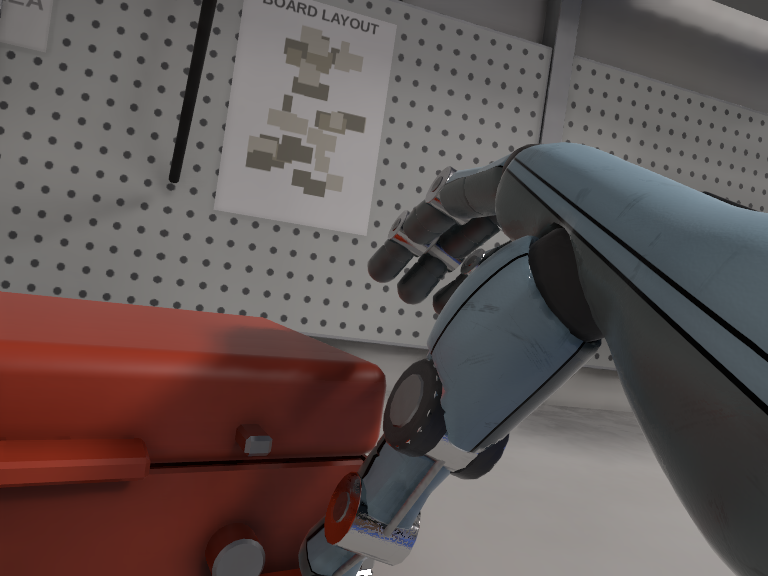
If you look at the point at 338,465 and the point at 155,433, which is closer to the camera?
the point at 155,433

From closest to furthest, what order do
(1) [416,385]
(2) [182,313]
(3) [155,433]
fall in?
(1) [416,385] < (3) [155,433] < (2) [182,313]

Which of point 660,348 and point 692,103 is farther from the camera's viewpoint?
point 692,103

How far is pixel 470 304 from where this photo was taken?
111 millimetres

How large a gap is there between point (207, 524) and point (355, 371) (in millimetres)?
67

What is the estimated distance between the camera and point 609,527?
380 millimetres

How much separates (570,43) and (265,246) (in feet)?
1.782

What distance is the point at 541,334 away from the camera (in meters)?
0.103

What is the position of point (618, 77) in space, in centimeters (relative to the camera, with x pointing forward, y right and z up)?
(81.5, 36.5, 32.8)

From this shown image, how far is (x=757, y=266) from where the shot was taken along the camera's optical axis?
64 mm

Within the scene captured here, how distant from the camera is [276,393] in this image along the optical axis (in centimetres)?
17.1

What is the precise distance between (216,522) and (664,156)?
0.893 meters

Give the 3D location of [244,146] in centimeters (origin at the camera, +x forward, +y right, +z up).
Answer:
(66.5, -17.7, 18.0)

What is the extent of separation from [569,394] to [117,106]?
77.1 cm

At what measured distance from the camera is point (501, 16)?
79.8 cm

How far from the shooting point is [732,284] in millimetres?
65

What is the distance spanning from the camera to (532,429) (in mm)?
654

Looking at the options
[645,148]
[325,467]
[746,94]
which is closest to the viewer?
[325,467]

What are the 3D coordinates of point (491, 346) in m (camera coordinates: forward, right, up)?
(0.107, 0.022, -0.012)

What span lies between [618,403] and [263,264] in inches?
24.89

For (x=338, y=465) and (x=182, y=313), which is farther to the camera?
(x=182, y=313)

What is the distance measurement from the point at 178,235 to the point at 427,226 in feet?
1.680

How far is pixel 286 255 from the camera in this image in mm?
686
